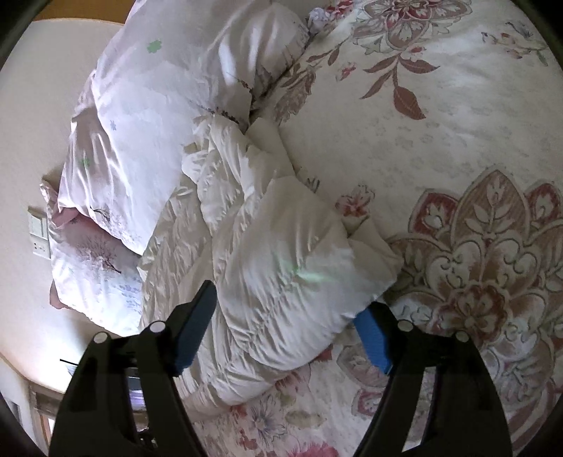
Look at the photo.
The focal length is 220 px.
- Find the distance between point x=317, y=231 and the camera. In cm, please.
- Close to 10.0 cm.
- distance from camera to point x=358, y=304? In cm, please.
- It's about 8.6 cm away.
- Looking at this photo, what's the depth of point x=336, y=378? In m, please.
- Close to 0.102 m.
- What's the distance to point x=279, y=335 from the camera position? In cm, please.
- It's roughly 10.3 cm from the lens.
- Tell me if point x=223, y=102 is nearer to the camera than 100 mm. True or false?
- False.
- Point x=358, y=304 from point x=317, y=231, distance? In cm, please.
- They're about 3.9 cm apart.
